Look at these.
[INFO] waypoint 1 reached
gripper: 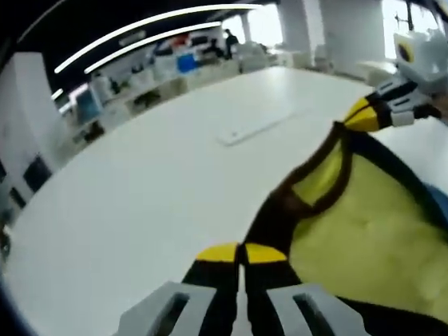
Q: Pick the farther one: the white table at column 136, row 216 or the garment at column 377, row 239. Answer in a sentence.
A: Of the white table at column 136, row 216 and the garment at column 377, row 239, the one with the larger depth is the white table.
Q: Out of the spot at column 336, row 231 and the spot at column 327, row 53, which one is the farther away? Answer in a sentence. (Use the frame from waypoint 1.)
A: Seen from the camera, of the spot at column 336, row 231 and the spot at column 327, row 53 the further one is the spot at column 327, row 53.
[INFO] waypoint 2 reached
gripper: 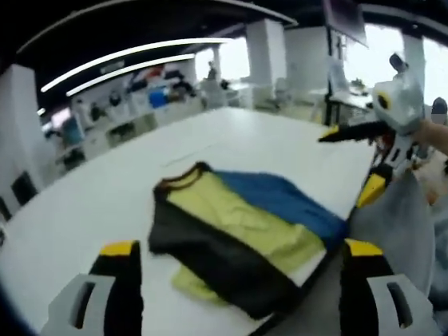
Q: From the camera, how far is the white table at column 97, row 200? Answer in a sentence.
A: Seen from the camera, the white table at column 97, row 200 lies at a depth of 0.478 m.
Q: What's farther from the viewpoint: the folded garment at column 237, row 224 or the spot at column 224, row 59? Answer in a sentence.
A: Of the folded garment at column 237, row 224 and the spot at column 224, row 59, the more distant from the viewpoint is the spot at column 224, row 59.
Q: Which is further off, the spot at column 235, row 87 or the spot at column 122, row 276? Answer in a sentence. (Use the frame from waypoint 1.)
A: Of the spot at column 235, row 87 and the spot at column 122, row 276, the more remote from the camera is the spot at column 235, row 87.
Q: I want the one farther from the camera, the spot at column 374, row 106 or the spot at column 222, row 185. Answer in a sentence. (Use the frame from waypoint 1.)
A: Looking at the spot at column 374, row 106 and the spot at column 222, row 185, the one further back is the spot at column 222, row 185.
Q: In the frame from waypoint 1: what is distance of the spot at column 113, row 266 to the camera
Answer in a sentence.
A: From where the picture was taken, the spot at column 113, row 266 is about 0.171 m away.
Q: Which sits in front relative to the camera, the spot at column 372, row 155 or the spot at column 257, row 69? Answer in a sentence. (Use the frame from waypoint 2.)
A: Of the spot at column 372, row 155 and the spot at column 257, row 69, nearest the camera position is the spot at column 372, row 155.
